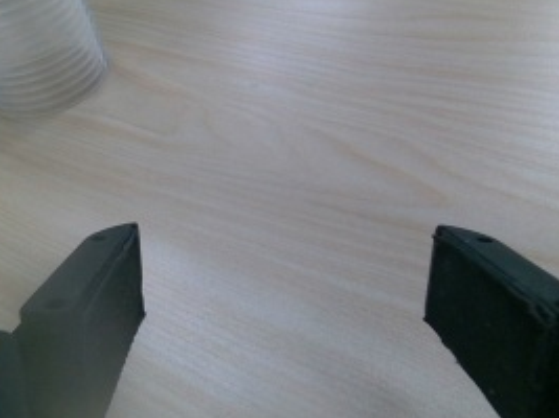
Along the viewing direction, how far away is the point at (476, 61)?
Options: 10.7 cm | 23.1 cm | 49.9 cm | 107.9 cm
23.1 cm
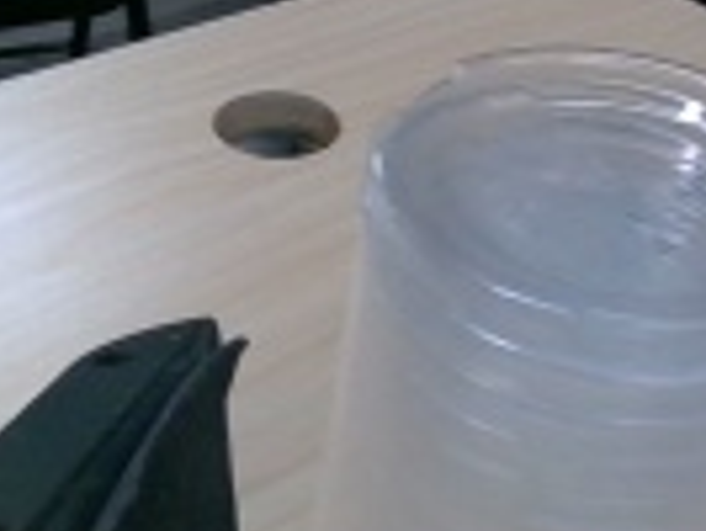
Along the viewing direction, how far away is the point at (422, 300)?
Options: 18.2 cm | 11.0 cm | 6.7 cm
11.0 cm
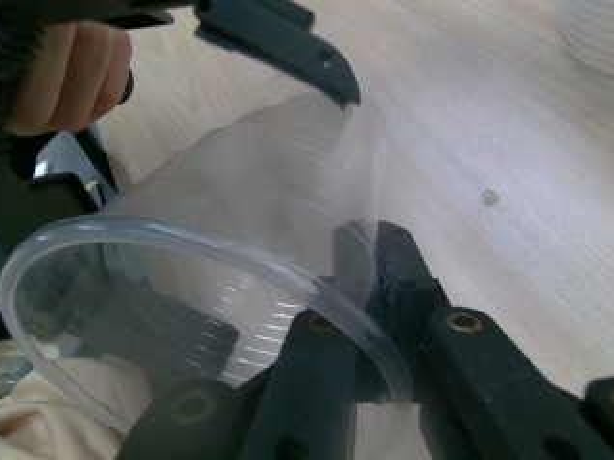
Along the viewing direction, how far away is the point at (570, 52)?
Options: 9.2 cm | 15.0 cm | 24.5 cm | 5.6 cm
15.0 cm
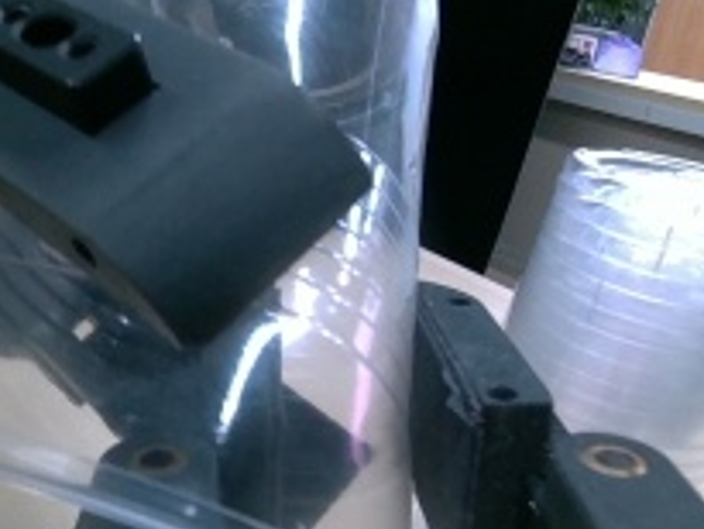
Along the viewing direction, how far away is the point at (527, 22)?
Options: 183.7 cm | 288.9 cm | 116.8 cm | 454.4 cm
116.8 cm
